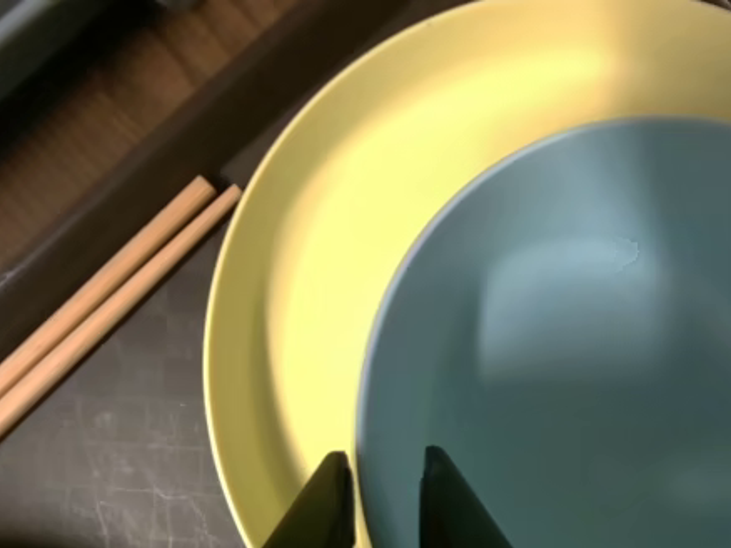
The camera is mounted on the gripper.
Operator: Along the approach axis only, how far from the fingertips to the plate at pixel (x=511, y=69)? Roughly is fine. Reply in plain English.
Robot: About 9 cm.
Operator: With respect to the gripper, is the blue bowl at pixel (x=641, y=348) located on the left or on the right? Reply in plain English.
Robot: Right!
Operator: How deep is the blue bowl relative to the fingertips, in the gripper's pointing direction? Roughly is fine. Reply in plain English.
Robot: Looks like 4 cm.
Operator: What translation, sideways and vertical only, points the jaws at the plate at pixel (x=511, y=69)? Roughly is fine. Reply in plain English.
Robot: The offset is 4 cm right and 7 cm up.
